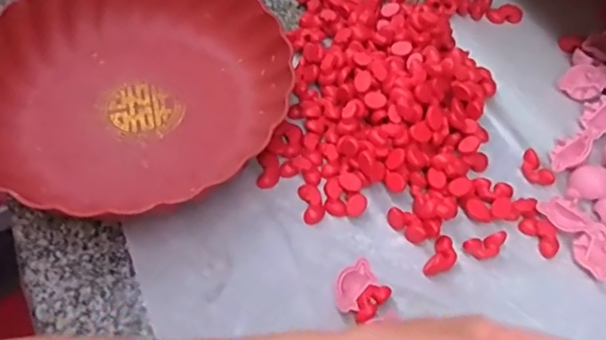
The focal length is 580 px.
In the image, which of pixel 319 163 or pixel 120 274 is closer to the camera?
pixel 120 274

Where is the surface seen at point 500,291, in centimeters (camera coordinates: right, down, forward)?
(13.4, 8.3, 39.2)

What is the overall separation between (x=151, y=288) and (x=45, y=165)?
132mm

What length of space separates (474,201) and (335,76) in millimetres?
147

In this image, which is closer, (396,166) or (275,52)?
(396,166)

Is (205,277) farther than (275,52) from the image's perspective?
No

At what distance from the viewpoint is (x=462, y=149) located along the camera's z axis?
0.435 meters

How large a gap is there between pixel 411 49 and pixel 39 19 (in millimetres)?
310

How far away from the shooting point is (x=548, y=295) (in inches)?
15.36

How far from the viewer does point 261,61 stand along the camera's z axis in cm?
47.9

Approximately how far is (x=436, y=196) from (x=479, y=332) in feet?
0.545

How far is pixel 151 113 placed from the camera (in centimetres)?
46.6

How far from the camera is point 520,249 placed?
1.345 ft

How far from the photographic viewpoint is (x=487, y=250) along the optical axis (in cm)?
40.2

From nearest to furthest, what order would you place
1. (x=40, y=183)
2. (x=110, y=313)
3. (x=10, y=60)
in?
1. (x=110, y=313)
2. (x=40, y=183)
3. (x=10, y=60)

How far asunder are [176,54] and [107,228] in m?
0.173

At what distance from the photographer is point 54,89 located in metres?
0.473

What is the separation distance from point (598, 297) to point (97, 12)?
45.5 centimetres

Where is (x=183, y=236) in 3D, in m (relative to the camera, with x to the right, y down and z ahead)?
(-0.084, 0.046, 0.403)

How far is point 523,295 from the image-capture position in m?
0.390

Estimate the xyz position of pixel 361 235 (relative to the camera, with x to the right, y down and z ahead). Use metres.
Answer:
(0.042, 0.047, 0.414)

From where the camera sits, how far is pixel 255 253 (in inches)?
15.78

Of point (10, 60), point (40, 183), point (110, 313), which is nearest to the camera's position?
point (110, 313)
